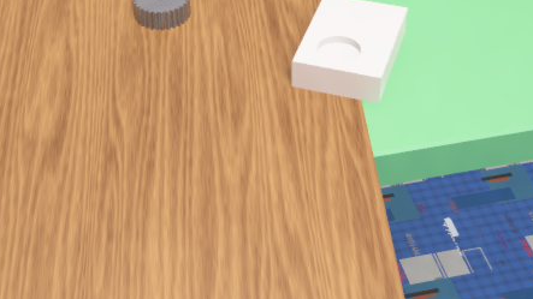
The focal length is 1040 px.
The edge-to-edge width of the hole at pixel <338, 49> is 1.1 inches.
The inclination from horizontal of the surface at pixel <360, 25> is 0°.
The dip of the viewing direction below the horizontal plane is 43°.
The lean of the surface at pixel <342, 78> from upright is 0°.
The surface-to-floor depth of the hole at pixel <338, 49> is 0.2 inches.
